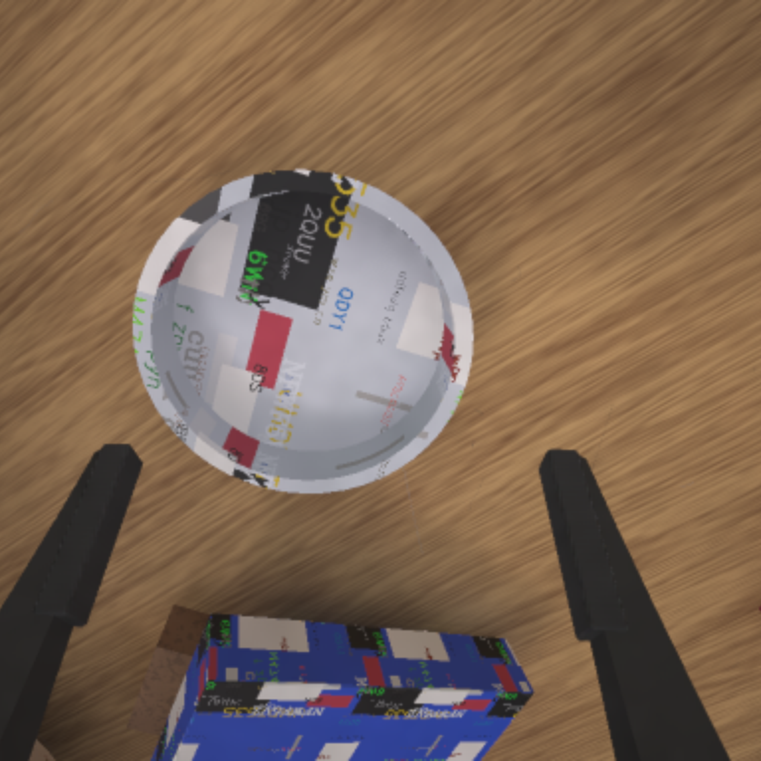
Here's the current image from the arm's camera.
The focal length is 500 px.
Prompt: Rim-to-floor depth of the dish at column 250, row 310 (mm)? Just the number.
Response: 15

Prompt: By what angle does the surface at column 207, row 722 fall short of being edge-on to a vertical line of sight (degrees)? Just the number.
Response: 77

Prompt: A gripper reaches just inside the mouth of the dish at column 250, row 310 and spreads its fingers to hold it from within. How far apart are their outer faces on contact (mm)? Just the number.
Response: 76

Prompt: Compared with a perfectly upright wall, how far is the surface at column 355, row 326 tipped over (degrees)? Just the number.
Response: 90

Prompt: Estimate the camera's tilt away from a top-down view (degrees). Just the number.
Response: 23

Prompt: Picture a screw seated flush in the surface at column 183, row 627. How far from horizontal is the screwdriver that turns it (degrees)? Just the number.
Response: 0

